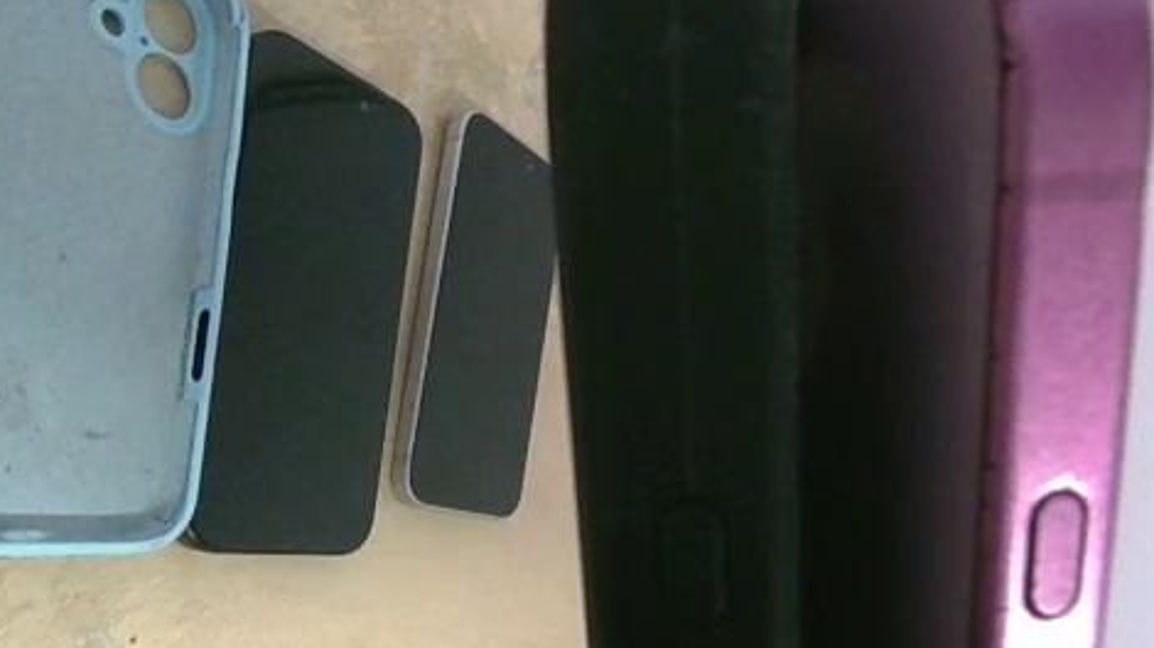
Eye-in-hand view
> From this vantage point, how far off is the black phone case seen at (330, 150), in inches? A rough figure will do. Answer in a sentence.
The distance between the lens and the black phone case seen at (330, 150) is 11 in.
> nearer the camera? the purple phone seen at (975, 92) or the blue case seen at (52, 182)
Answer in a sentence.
Comparing the purple phone seen at (975, 92) with the blue case seen at (52, 182), the nearer to the camera is the purple phone.
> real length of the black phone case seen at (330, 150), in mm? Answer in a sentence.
End to end, the black phone case seen at (330, 150) spans about 146 mm.
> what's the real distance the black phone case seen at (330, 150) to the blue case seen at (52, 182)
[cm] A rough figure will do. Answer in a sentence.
The distance from the black phone case seen at (330, 150) to the blue case seen at (52, 182) is 9 cm.
